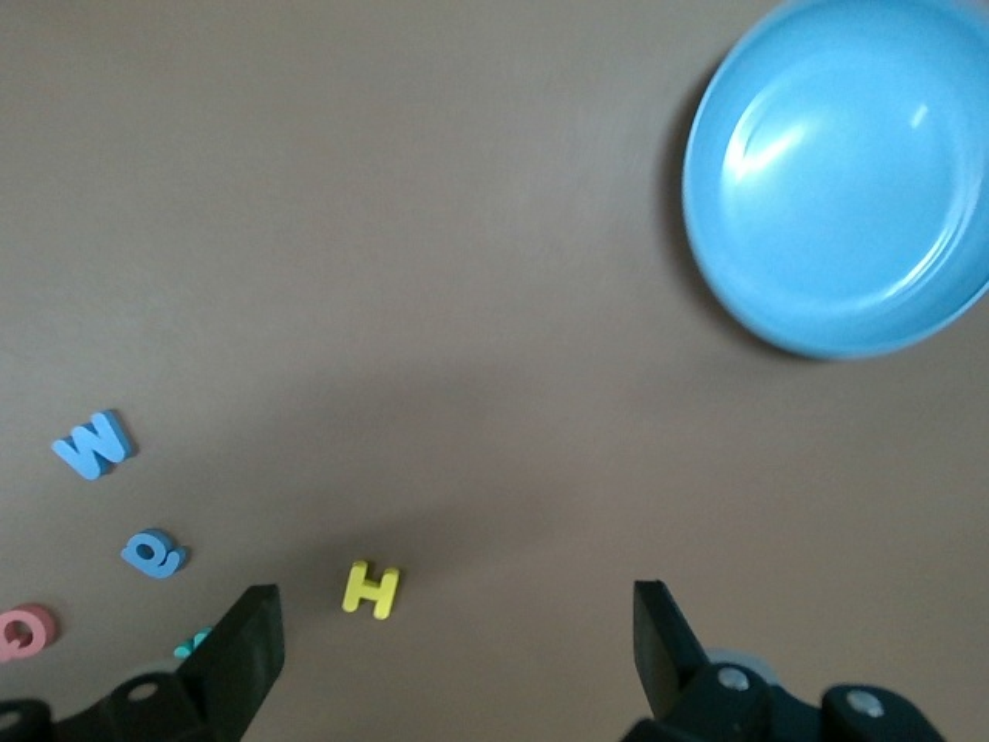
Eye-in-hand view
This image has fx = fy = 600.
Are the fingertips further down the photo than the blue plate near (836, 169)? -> yes
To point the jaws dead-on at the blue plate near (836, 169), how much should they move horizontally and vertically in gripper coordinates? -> 207 mm to the right, then 156 mm up
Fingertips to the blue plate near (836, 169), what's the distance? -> 324 mm
